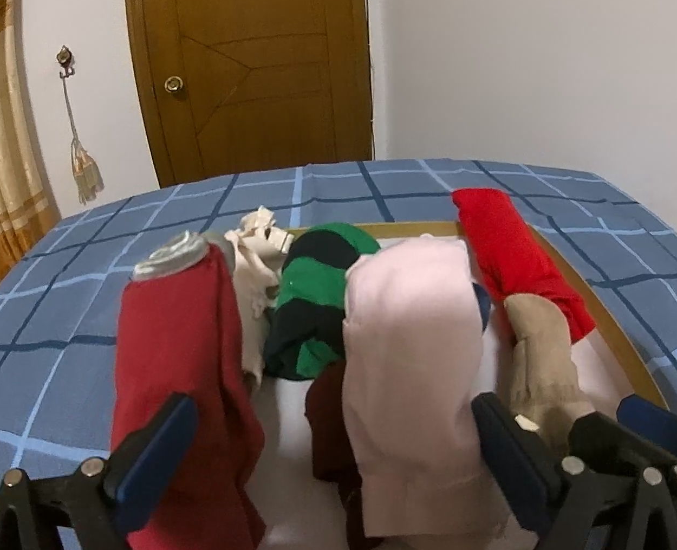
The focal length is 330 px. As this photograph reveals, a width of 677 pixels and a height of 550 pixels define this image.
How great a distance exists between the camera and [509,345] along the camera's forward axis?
185 millimetres

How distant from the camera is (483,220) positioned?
0.248 metres

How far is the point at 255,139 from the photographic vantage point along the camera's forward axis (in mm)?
1024

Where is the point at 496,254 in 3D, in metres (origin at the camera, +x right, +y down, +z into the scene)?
(0.113, -0.016, 0.220)

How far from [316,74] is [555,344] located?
1106 millimetres

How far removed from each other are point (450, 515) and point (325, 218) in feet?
0.965

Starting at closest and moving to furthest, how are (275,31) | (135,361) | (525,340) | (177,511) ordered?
(177,511), (135,361), (525,340), (275,31)

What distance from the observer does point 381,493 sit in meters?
0.097

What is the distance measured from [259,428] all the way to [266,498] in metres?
0.034

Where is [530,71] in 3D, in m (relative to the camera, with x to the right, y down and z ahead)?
(0.428, -0.465, 0.546)

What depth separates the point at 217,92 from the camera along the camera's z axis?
895 millimetres

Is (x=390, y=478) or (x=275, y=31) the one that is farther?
(x=275, y=31)

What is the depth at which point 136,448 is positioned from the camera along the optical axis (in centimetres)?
6.6

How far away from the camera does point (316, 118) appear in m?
1.051

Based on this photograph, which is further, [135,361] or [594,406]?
[594,406]

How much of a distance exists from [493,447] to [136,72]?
45.94 inches

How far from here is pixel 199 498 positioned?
83 millimetres
